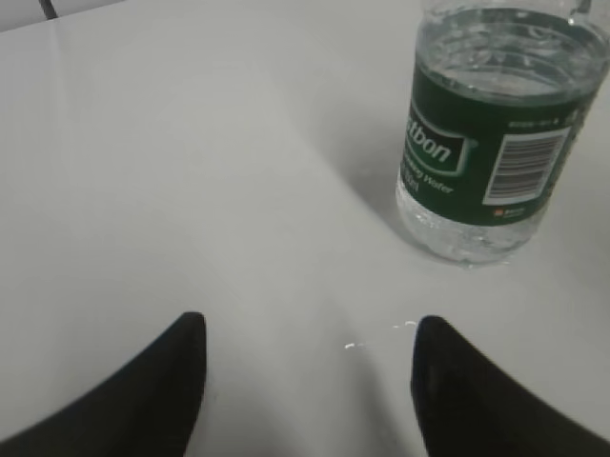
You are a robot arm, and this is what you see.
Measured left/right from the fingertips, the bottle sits 52 mm to the right.
